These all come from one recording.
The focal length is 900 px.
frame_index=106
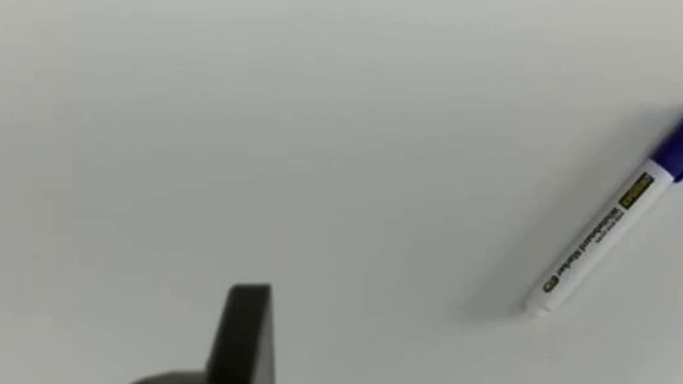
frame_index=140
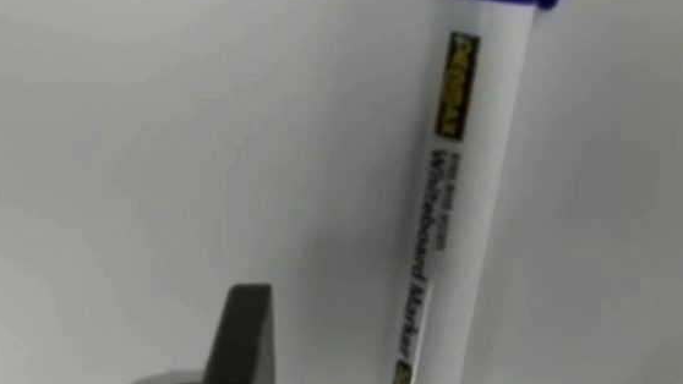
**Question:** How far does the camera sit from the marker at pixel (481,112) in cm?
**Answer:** 16.6

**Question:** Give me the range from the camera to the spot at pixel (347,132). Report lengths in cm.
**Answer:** 18.3

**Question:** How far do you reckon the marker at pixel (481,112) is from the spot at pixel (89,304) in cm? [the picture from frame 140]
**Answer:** 9.5

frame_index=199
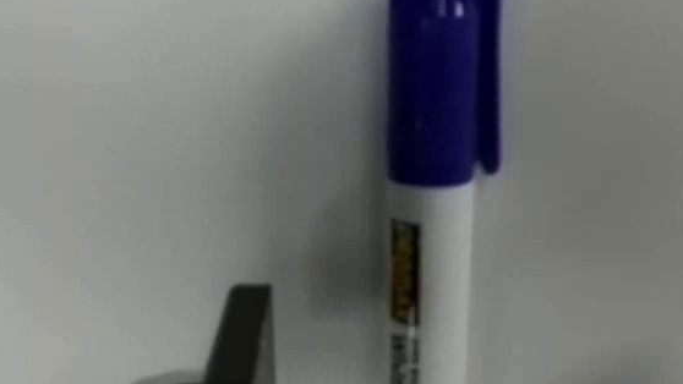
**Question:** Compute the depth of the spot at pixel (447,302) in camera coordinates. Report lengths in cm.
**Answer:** 16.1

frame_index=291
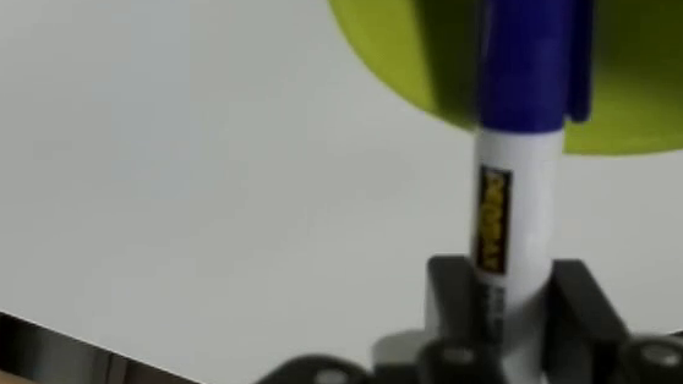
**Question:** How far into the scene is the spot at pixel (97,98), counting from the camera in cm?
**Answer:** 35.3

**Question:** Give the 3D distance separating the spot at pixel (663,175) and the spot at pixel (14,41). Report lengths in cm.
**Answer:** 24.6

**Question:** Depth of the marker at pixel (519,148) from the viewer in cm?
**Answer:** 14.9

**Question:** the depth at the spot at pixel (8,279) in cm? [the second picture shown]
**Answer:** 19.7

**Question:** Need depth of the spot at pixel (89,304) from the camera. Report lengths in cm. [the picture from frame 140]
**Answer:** 19.7

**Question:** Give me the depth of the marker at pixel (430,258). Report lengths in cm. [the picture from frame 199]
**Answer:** 15.7

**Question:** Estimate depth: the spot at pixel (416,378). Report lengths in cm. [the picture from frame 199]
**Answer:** 16.5

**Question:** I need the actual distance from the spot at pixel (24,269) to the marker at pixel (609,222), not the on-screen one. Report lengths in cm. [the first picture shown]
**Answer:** 29.7

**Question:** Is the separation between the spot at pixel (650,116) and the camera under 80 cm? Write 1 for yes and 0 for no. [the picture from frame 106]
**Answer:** 1

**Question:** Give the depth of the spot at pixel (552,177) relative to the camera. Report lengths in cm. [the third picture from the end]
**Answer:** 18.2

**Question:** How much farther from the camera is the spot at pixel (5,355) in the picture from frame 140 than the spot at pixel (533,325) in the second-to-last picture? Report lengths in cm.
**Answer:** 3.0

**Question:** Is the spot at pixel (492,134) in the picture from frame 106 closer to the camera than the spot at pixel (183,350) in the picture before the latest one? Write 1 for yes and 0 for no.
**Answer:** 0

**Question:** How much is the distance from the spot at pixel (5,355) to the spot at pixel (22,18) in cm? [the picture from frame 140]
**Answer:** 7.5

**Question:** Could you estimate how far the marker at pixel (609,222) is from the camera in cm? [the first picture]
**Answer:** 43.7

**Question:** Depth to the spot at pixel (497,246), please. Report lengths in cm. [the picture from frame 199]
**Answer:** 16.8

